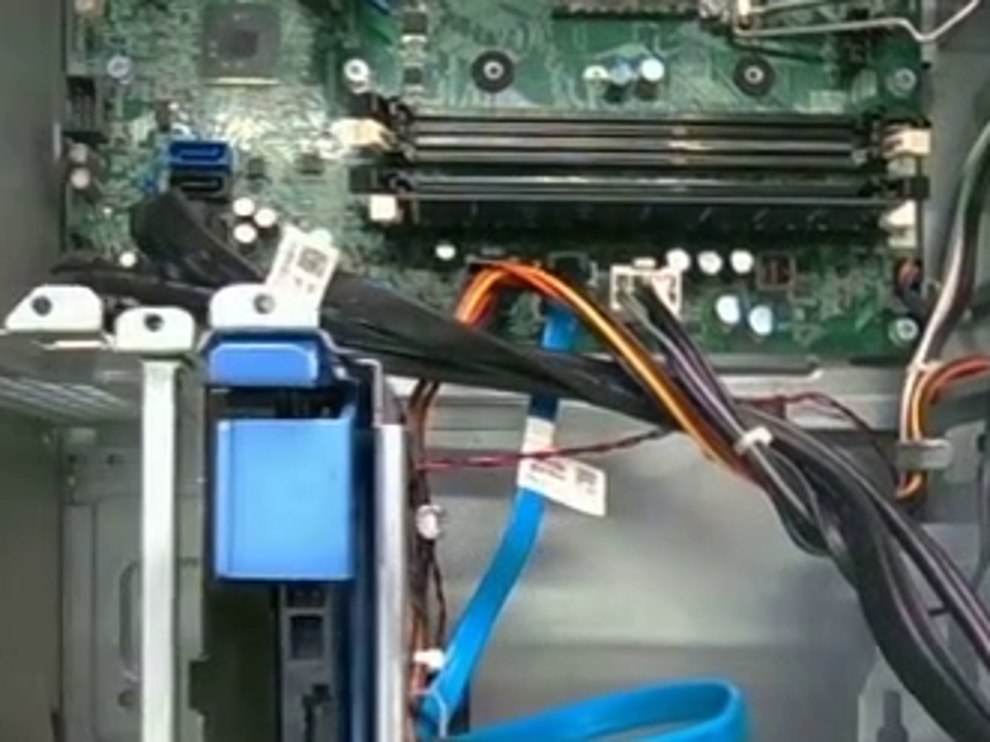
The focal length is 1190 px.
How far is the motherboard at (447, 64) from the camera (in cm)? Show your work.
Real size ≈ 24.4 cm
Opposite edges: (71, 58), (926, 73)
Apparent size = √((926 − 71)² + (73 − 58)²) = 855 px
Depth = focal length × real size ÷ apparent size = 1190 × 24.4 ÷ 855 = 34.0 cm
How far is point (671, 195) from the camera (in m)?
0.308
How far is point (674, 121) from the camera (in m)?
0.331
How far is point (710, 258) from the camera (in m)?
0.328
